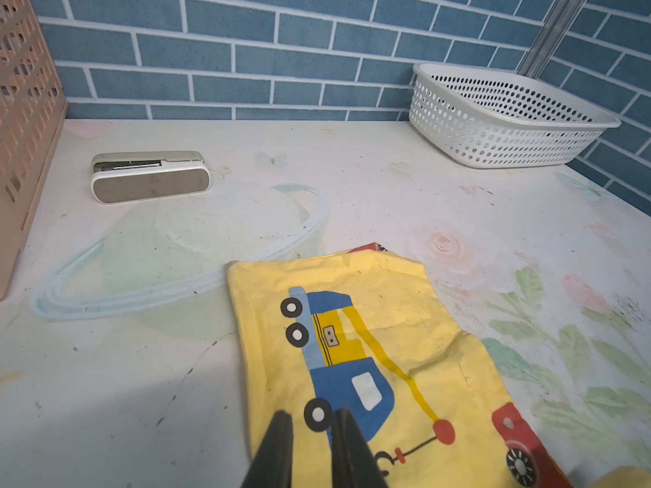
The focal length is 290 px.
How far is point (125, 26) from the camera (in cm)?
35.4
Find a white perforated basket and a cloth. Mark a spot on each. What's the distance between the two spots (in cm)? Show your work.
White perforated basket: pixel (499, 119), depth ≈ 39.8 cm
Cloth: pixel (353, 339), depth ≈ 21.6 cm
Difference in the image plane ≈ 32.5 cm
Depth difference = 39.8 - 21.6 = 18.2 cm
Distance = √(difference in the image plane² + depth difference²) = √(32.5² + 18.2²) = 37.2 cm
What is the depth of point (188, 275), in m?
0.238
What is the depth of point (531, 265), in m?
0.324
